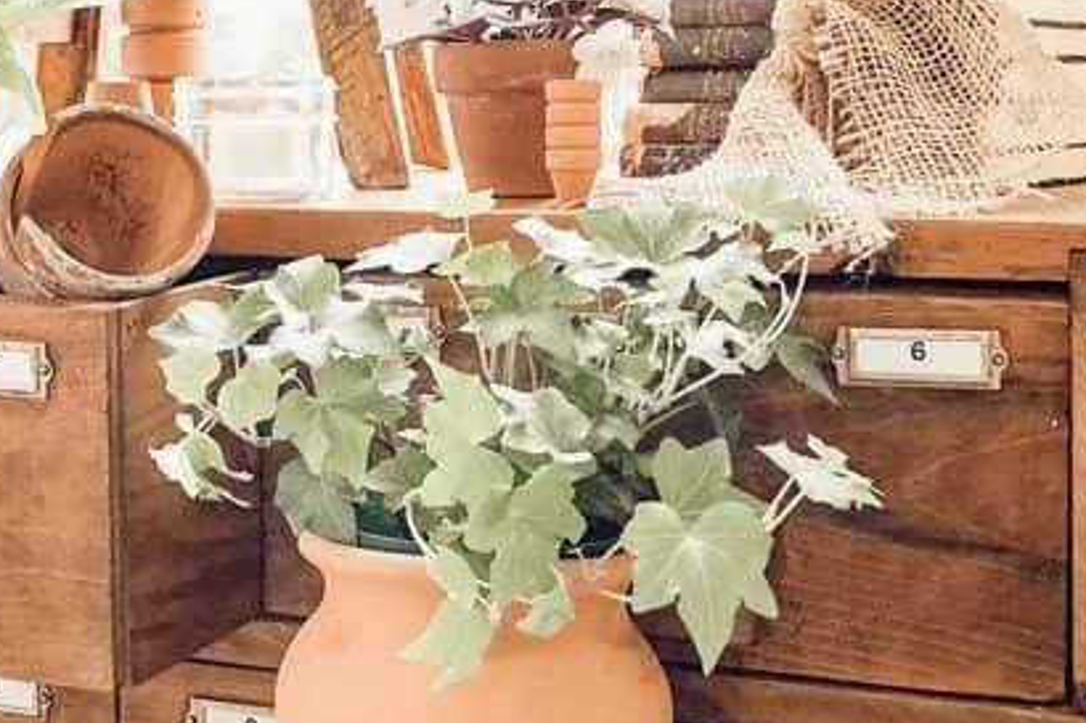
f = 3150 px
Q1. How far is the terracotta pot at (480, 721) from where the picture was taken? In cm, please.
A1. 123.7 centimeters

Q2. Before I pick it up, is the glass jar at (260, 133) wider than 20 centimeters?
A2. Nope

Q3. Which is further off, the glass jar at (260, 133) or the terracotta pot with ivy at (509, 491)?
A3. The glass jar

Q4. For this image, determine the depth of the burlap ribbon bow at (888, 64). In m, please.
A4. 1.328 meters

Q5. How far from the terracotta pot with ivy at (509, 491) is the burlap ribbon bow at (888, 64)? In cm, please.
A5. 27.1 centimeters

